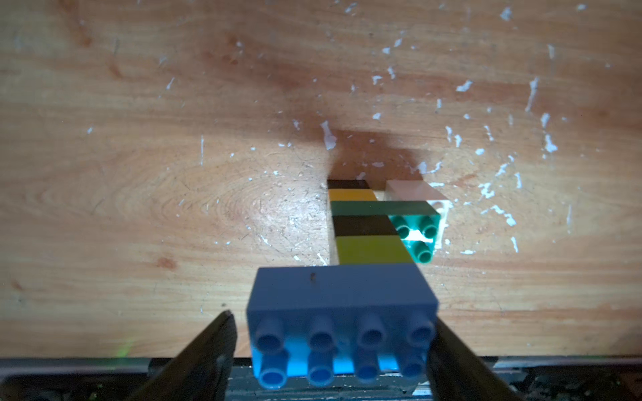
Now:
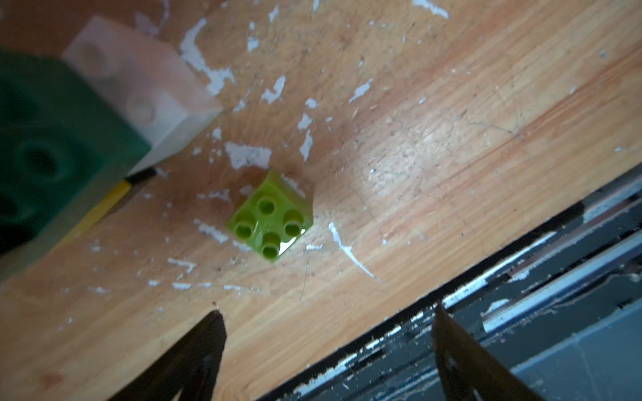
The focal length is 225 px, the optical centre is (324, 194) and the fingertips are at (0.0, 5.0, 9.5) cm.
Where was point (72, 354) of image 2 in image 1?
[201, 259]
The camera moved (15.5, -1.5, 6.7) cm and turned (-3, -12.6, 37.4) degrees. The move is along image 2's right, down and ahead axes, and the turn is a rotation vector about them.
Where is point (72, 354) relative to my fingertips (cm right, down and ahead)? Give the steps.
In image 1: (201, 259)
Lens distortion: small
With the camera's turn undone = (201, 259) rotated by (3, 12.6, -37.4) degrees = (312, 285)
Disparity in x = 312 - 72 = 240 px
Pixels from centre = 312 - 324 = -12 px
Depth = (focal length × move right - pixels from centre × move ahead) / disparity = (225 × 15.5 - (-12) × 6.7) / 240 = (3487.5 - (-80.4)) / 240 = 3567.9 / 240 = 14.9 cm
Right of the camera ≈ -16.8 cm
Down from the camera ≈ 9.9 cm
Offset = (right, down, depth) - fingertips = (-16.8, 9.9, 14.9) - (0.0, 5.0, 9.5) = (-16.8, 4.9, 5.4) cm
Would closing now pinch that exact spot? no
